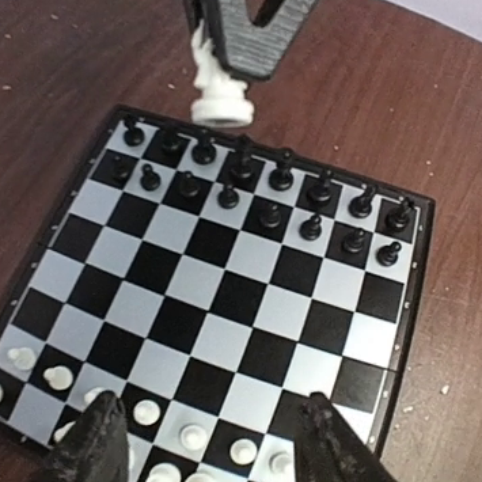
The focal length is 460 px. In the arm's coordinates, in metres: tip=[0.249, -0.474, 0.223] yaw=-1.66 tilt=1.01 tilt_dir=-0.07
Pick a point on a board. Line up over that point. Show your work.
Board: at (183, 306)
Spot straight below the gripper: (222, 435)
Error right in the image ≈ -0.026 m
Error up in the image ≈ 0.086 m
Image right, in the arm's axes = (cos(yaw), sin(yaw)) = (cos(-1.66), sin(-1.66)) = (-0.089, -0.996)
Image up, in the arm's axes = (-sin(yaw), cos(yaw)) = (0.996, -0.089)
Move = error right × image right + error up × image up = -0.026 × (-0.089, -0.996) + 0.086 × (0.996, -0.089) = (0.088, 0.018) m
Target = tip + move = (0.249, -0.474) + (0.088, 0.018) = (0.337, -0.456) m
Length of the move = √(0.088² + 0.018²) = 0.090 m
Lined up to begin with (within 0.02 m)? 0.090 ≥ 0.02, so no
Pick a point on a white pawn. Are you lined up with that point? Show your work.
White pawn: at (23, 357)
Spot straight below the gripper: (222, 435)
Error right in the image ≈ -0.135 m
Error up in the image ≈ 0.044 m
Image right, in the arm's axes = (cos(yaw), sin(yaw)) = (cos(-1.66), sin(-1.66)) = (-0.089, -0.996)
Image up, in the arm's axes = (-sin(yaw), cos(yaw)) = (0.996, -0.089)
Move = error right × image right + error up × image up = -0.135 × (-0.089, -0.996) + 0.044 × (0.996, -0.089) = (0.056, 0.131) m
Target = tip + move = (0.249, -0.474) + (0.056, 0.131) = (0.305, -0.343) m
Length of the move = √(0.056² + 0.131²) = 0.142 m
Lined up (within 0.02 m)? 0.142 ≥ 0.02, so no
